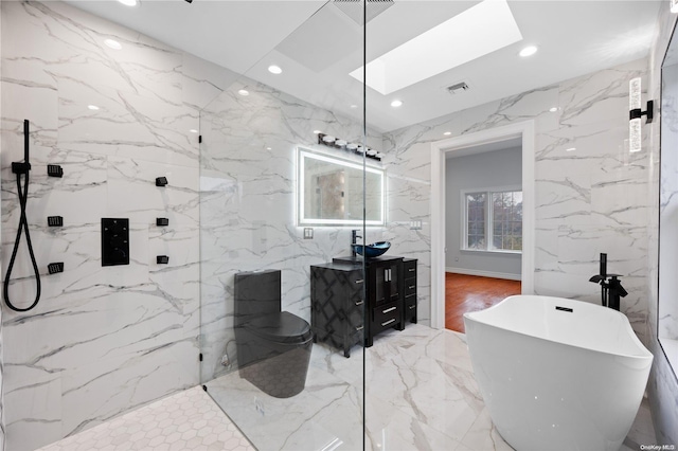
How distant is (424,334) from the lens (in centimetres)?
324

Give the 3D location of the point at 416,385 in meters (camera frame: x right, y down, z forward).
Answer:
(0.60, 1.24, 2.21)

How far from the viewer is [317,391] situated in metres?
1.41

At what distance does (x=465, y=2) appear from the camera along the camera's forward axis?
167 centimetres

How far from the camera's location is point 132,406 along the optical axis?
1903 mm

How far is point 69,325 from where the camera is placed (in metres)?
1.69

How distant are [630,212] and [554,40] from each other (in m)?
1.47

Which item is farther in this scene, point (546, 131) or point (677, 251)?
point (546, 131)

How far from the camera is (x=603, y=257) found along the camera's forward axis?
2188mm

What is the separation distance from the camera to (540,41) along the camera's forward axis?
205cm

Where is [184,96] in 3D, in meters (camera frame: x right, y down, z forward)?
(-1.16, -0.97, 2.15)

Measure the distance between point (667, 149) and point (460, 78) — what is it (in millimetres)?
1501

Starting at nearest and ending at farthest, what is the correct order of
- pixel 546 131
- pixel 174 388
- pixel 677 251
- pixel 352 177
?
pixel 352 177, pixel 677 251, pixel 174 388, pixel 546 131

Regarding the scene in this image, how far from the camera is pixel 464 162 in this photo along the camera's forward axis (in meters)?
6.62

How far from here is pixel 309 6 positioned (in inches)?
68.8

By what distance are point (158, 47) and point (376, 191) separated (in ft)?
6.10

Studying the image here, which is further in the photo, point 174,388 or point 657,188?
point 174,388

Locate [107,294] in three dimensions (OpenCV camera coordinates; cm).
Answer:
(-148, 44, 182)

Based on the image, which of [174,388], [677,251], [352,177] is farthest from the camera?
[174,388]

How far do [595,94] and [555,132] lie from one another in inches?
14.9

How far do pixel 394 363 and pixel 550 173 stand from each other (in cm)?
227

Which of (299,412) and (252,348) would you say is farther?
(252,348)

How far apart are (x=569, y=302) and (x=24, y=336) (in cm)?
365
